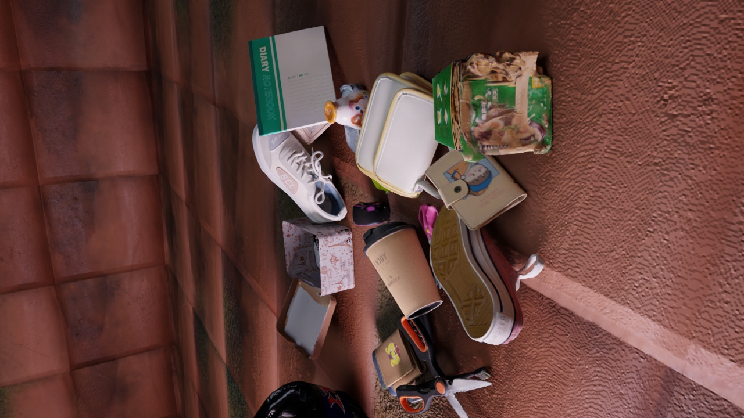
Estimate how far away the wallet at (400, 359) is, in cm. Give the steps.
Edges: (385, 340), (409, 382)
True size parallel to the image plane ≈ 8.6 cm
Apparent size = √((409 − 385)² + (382 − 340)²) = 48 px
Focal length ≈ 530 px
Distance from the camera = focal length × true size / apparent size = 530 × 8.6 / 48 = 95.0 cm
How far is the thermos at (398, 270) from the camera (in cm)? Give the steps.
Edges: (383, 224), (418, 316)
True size parallel to the image plane ≈ 15.3 cm
Apparent size = √((418 − 383)² + (316 − 224)²) = 98 px
Distance from the camera = focal length × true size / apparent size = 530 × 15.3 / 98 = 82.7 cm
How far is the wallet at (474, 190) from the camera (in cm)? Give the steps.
Edges: (444, 154), (500, 215)
True size parallel to the image plane ≈ 10.5 cm
Apparent size = √((500 − 444)² + (215 − 154)²) = 83 px
Distance from the camera = focal length × true size / apparent size = 530 × 10.5 / 83 = 67.0 cm
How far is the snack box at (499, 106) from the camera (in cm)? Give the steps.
Edges: (433, 106), (552, 106)
True size parallel to the image plane ≈ 13.9 cm
Apparent size = 552 − 433 = 119 px
Distance from the camera = focal length × true size / apparent size = 530 × 13.9 / 119 = 61.9 cm
